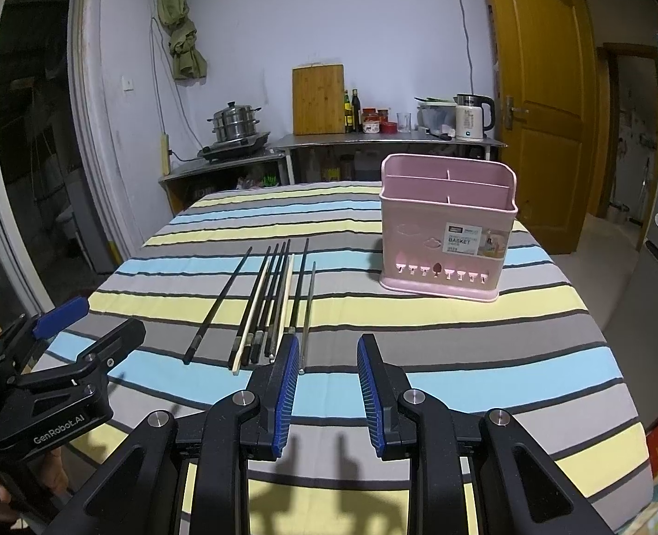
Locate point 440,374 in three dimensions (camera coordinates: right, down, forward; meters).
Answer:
(0.097, 0.091, 0.220)

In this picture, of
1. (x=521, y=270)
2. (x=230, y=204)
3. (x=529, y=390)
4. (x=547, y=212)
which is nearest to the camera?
(x=529, y=390)

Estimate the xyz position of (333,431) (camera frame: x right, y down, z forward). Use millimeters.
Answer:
(4, 123, 188)

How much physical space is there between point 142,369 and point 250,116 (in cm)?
148.3

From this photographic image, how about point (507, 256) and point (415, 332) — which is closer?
point (415, 332)

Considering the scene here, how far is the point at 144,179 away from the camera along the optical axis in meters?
1.218

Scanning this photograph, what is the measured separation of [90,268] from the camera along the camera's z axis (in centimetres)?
187.0

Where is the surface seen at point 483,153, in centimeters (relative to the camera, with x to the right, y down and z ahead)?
(78.7, -58.2, 121.6)

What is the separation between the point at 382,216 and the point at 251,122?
1408 mm

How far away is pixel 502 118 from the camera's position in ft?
3.748

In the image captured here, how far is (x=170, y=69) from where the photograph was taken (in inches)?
48.46

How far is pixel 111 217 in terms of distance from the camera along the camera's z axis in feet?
3.695

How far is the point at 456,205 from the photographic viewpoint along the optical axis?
251 millimetres

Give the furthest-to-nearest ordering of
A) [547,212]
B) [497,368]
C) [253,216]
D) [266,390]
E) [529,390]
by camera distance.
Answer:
[547,212]
[253,216]
[497,368]
[529,390]
[266,390]

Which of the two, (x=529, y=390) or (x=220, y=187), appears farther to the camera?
(x=220, y=187)

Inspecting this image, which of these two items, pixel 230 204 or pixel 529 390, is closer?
pixel 529 390

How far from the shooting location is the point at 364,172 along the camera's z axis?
162.2 centimetres

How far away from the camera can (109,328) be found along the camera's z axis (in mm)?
304

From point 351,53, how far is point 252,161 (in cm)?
92.2

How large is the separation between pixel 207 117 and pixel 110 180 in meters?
0.840

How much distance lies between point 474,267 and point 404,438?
259 millimetres

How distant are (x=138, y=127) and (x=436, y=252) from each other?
1.537 meters

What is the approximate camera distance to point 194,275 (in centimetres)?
39.9
